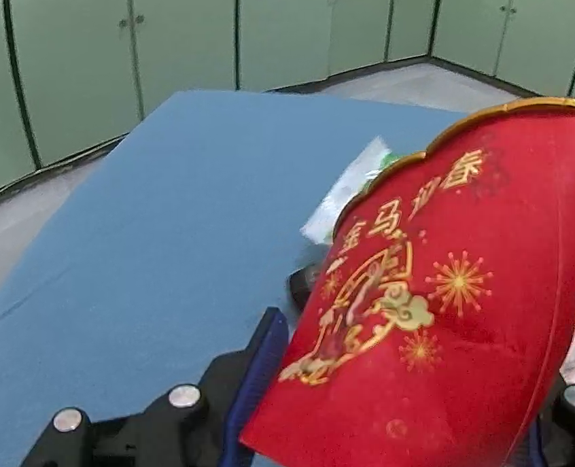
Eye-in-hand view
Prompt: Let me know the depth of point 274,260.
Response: 29.3 centimeters.

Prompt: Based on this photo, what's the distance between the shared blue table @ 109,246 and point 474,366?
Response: 30.4 centimeters or so.

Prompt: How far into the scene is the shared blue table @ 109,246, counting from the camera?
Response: It's roughly 31.1 centimeters from the lens.

